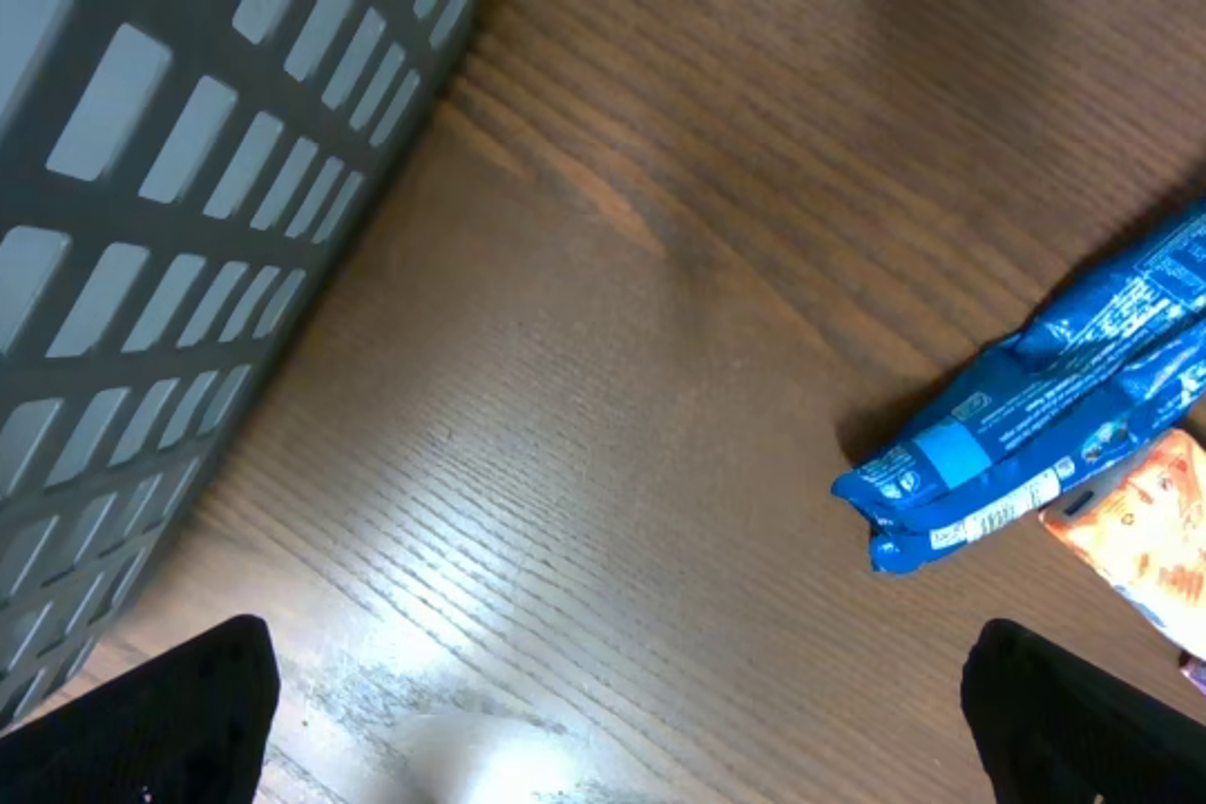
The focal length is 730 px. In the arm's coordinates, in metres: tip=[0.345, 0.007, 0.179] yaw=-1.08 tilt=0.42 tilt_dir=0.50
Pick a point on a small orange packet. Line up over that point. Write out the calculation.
Small orange packet: at (1178, 537)
Spot straight below the gripper: (613, 469)
Gap right in the picture ≈ 0.198 m
Gap up in the picture ≈ -0.016 m
Picture right, in the arm's axes = (cos(yaw), sin(yaw)) = (cos(-1.08), sin(-1.08)) = (0.471, -0.882)
Picture up, in the arm's axes = (-sin(yaw), cos(yaw)) = (0.882, 0.471)
Move = gap right × picture right + gap up × picture up = 0.198 × (0.471, -0.882) + (-0.016) × (0.882, 0.471) = (0.079, -0.182) m
New position = tip + move = (0.345, 0.007) + (0.079, -0.182) = (0.424, -0.175) m
Distance to move = √(0.079² + (-0.182)²) = 0.198 m
Lined up to begin with (within 0.02 m)? 0.198 ≥ 0.02, so no
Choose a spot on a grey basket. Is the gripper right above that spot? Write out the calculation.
Grey basket: at (97, 291)
Spot straight below the gripper: (613, 469)
Gap right in the picture ≈ -0.102 m
Gap up in the picture ≈ 0.052 m
Picture right, in the arm's axes = (cos(yaw), sin(yaw)) = (cos(-1.08), sin(-1.08)) = (0.471, -0.882)
Picture up, in the arm's axes = (-sin(yaw), cos(yaw)) = (0.882, 0.471)
Move = gap right × picture right + gap up × picture up = -0.102 × (0.471, -0.882) + 0.052 × (0.882, 0.471) = (-0.002, 0.114) m
New position = tip + move = (0.345, 0.007) + (-0.002, 0.114) = (0.343, 0.121) m
Distance to move = √((-0.002)² + 0.114²) = 0.114 m
Lined up (within 0.02 m)? 0.114 ≥ 0.02, so no
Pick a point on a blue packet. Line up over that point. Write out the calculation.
Blue packet: at (1077, 383)
Spot straight below the gripper: (613, 469)
Gap right in the picture ≈ 0.164 m
Gap up in the picture ≈ 0.037 m
Picture right, in the arm's axes = (cos(yaw), sin(yaw)) = (cos(-1.08), sin(-1.08)) = (0.471, -0.882)
Picture up, in the arm's axes = (-sin(yaw), cos(yaw)) = (0.882, 0.471)
Move = gap right × picture right + gap up × picture up = 0.164 × (0.471, -0.882) + 0.037 × (0.882, 0.471) = (0.110, -0.127) m
New position = tip + move = (0.345, 0.007) + (0.110, -0.127) = (0.455, -0.120) m
Distance to move = √(0.110² + (-0.127)²) = 0.168 m
Lined up to begin with (within 0.02 m)? 0.168 ≥ 0.02, so no
